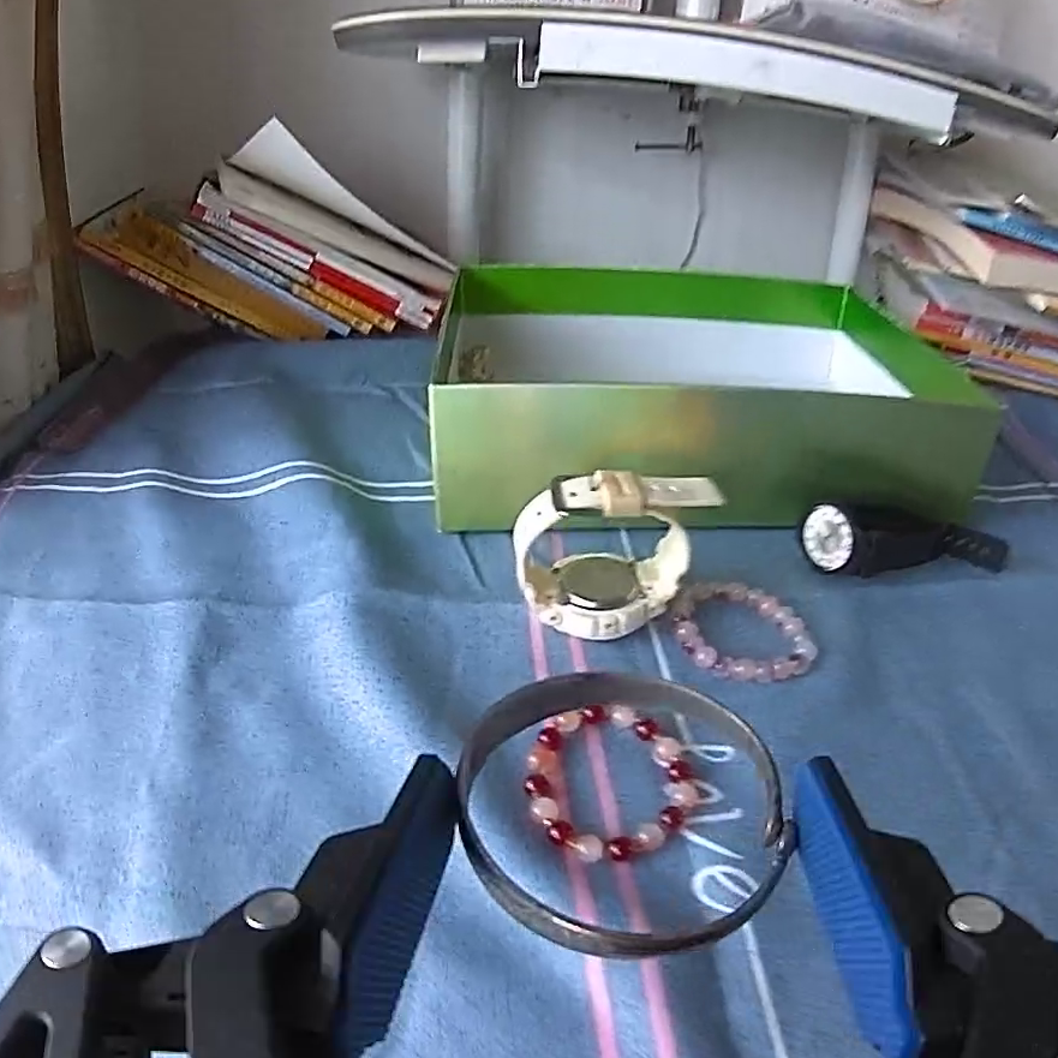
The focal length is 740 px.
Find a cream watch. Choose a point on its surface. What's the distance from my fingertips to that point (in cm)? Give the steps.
Where the fingertips would meet: at (618, 774), depth ≈ 13.1 cm
Cream watch: at (597, 596), depth ≈ 27.9 cm
Ahead = object depth - fingertip depth = 27.9 - 13.1 = 14.8 cm
Right of the fingertips ≈ -0.8 cm
Down from the fingertips ≈ -2.9 cm
Distance = √(ahead² + right² + down²) = √(14.8² + (-0.8)² + (-2.9)²) = 15.1 cm
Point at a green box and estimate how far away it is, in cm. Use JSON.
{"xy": [784, 423], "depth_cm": 31.3}
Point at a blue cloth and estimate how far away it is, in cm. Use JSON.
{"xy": [184, 656], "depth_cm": 25.1}
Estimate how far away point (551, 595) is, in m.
0.277
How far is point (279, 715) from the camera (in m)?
0.237
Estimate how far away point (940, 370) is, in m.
0.376
